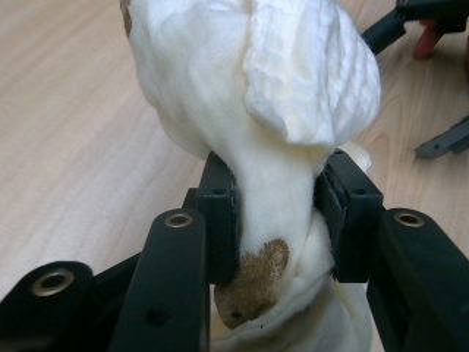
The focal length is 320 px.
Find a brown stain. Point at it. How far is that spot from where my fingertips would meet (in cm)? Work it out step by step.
Where the fingertips would meet: pixel (280, 181), depth ≈ 11.2 cm
Brown stain: pixel (246, 297), depth ≈ 8.5 cm
Ahead = object depth - fingertip depth = 8.5 - 11.2 = -2.7 cm
Right of the fingertips ≈ -1.1 cm
Down from the fingertips ≈ 3.0 cm
Straight-line distance = √(ahead² + right² + down²) = √((-2.7)² + (-1.1)² + 3.0²) = 4.2 cm
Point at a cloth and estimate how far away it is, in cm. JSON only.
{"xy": [257, 68], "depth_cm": 8.1}
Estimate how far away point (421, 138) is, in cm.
22.0
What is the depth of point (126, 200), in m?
0.169
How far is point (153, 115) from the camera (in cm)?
19.5
